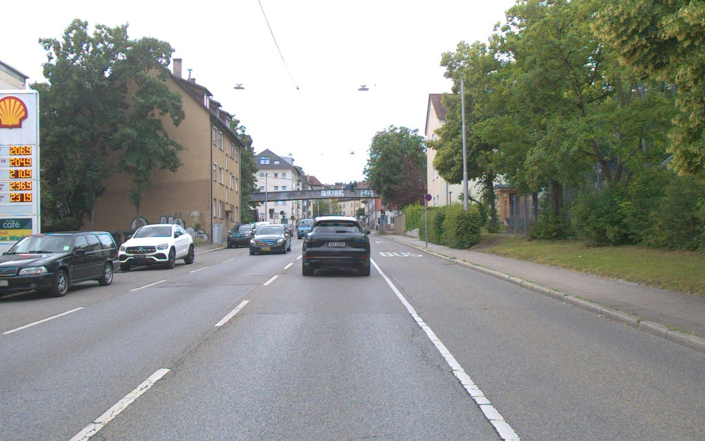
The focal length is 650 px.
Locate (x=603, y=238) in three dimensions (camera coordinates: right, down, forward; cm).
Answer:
(890, 59, 2309)

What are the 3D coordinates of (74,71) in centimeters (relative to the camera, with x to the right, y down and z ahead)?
(-2005, -1027, 4738)

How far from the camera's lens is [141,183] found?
47.2 metres

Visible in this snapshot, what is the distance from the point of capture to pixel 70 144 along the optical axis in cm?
4987

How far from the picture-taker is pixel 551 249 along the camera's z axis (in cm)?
2403

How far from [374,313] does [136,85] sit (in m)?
45.9

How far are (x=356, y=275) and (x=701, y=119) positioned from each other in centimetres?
1020

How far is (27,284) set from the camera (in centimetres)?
1389

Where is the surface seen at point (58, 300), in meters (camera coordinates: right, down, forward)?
(-6.55, 1.70, 14.64)

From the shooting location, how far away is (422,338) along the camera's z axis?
8.80 m

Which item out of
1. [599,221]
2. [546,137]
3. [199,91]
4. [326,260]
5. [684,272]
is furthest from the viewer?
[199,91]

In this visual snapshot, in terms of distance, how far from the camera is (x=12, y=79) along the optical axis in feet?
120

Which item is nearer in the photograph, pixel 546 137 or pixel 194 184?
pixel 546 137

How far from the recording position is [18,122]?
23.7 metres

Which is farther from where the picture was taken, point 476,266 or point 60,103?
point 60,103

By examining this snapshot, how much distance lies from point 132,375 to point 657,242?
57.5 ft

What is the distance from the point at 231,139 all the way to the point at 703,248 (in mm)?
49726

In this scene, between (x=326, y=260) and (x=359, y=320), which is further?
(x=326, y=260)

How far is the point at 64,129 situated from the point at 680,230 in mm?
40681

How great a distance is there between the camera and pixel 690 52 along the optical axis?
10147 millimetres

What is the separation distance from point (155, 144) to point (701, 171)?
133ft

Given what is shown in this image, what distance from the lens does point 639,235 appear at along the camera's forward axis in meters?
21.4

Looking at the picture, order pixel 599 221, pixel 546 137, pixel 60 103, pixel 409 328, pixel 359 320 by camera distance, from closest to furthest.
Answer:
pixel 409 328, pixel 359 320, pixel 599 221, pixel 546 137, pixel 60 103
